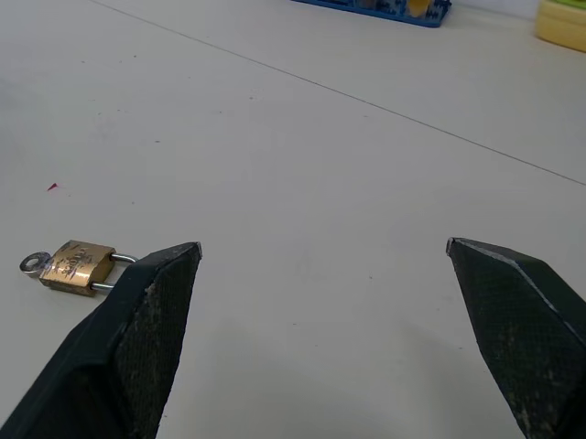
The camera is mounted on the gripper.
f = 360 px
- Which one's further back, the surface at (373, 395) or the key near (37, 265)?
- the key near (37, 265)
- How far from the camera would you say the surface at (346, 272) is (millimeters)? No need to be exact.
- 168 millimeters
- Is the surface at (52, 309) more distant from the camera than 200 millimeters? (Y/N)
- N
